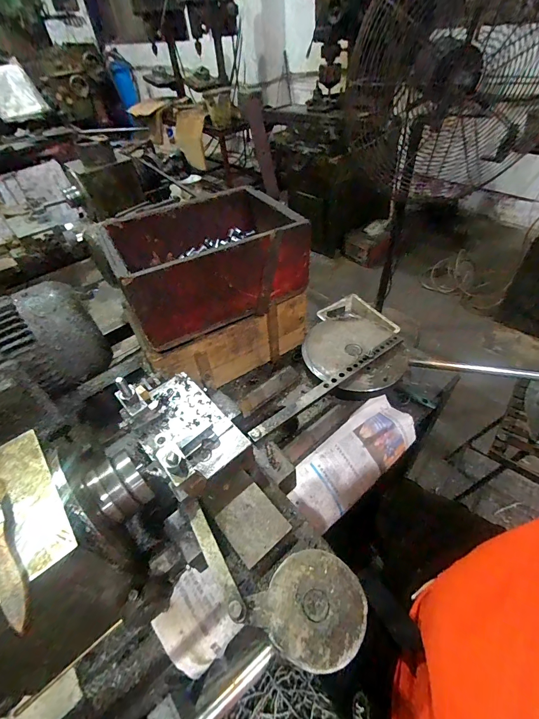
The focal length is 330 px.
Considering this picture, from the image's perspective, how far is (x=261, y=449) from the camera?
49.2cm

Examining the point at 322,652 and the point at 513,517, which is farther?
the point at 513,517

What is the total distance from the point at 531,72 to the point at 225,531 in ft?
4.884

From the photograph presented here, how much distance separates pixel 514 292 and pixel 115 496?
2114mm

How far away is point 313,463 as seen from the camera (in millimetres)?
584

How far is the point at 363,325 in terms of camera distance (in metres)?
0.659

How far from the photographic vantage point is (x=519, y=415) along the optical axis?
2.416 feet

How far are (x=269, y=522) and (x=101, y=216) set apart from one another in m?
1.115

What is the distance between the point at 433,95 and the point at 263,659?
1.385m

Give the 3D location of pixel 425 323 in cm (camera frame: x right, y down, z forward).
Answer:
(92.6, -21.4, 195.7)

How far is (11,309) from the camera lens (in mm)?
540

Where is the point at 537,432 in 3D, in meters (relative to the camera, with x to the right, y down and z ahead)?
(0.570, 0.154, 0.700)

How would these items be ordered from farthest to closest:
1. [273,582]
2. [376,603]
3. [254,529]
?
[376,603] > [254,529] > [273,582]

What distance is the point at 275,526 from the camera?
0.405 m

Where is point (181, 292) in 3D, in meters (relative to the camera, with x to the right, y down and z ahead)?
(-0.149, -0.114, 0.557)

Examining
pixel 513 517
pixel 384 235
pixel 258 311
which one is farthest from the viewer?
pixel 384 235

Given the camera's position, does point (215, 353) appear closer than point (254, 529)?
No

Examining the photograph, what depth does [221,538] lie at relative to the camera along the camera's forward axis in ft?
1.323

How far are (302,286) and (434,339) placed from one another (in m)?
1.419

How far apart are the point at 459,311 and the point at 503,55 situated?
1359mm

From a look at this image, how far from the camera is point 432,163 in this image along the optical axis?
7.473 feet

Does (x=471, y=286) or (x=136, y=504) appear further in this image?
(x=471, y=286)

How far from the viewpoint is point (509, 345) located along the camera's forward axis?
1.808m
